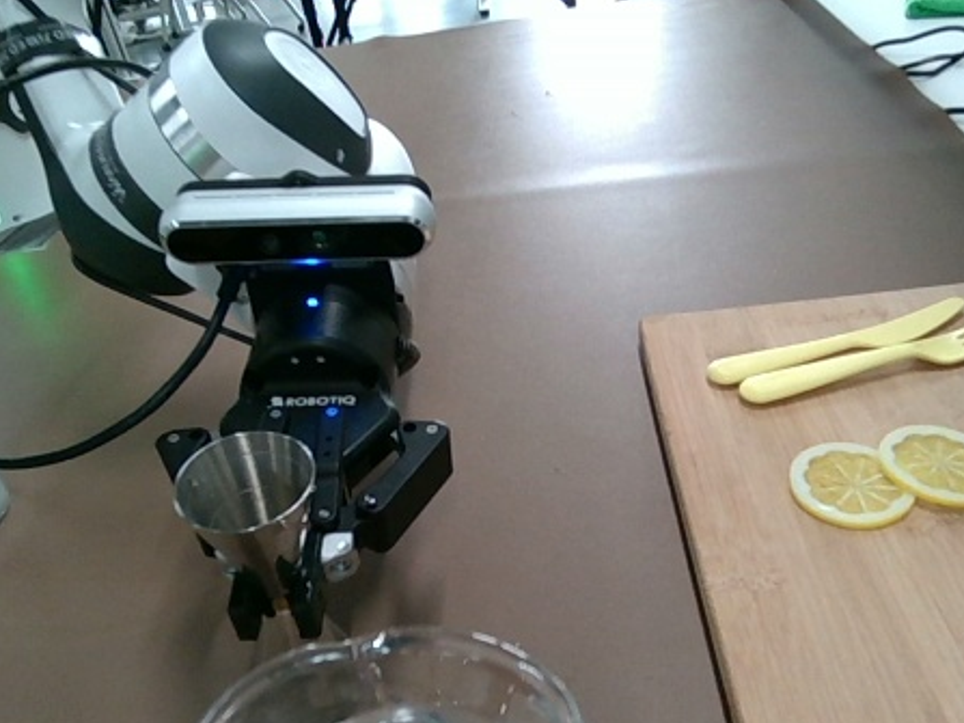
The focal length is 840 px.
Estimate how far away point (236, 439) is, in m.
0.294
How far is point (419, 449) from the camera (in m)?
0.348
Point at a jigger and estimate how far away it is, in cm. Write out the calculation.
Pixel: (244, 490)
Opposite edges: (215, 549), (303, 443)
Span in the image = √((303 - 215)² + (549 - 443)²) = 138 px
Real span ≈ 4.7 cm
Distance = focal length · real span / span in the image = 840 · 4.7 / 138 = 28.6 cm
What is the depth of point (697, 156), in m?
0.823
